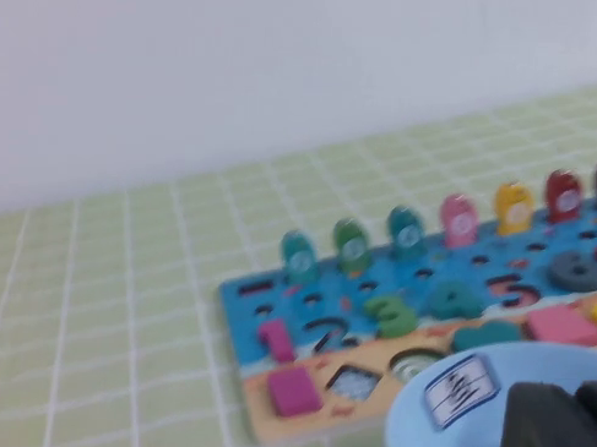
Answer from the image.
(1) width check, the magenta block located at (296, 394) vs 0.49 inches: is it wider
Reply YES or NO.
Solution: YES.
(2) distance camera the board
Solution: 17.7 inches.
